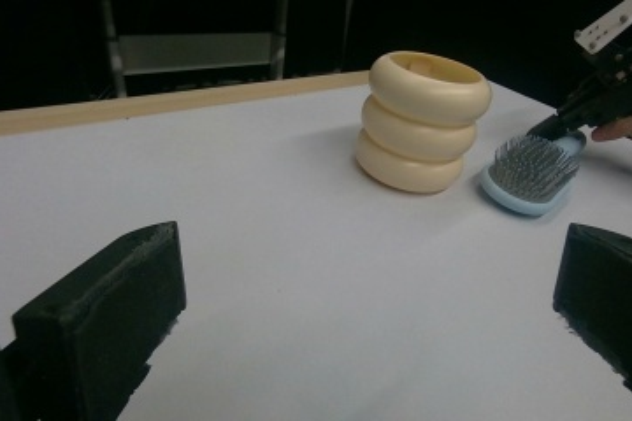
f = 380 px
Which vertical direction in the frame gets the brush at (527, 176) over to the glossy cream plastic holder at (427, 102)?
Up
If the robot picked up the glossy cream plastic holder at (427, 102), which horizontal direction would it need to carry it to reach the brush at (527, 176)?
Right
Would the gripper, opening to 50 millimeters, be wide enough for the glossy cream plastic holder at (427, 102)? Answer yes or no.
No
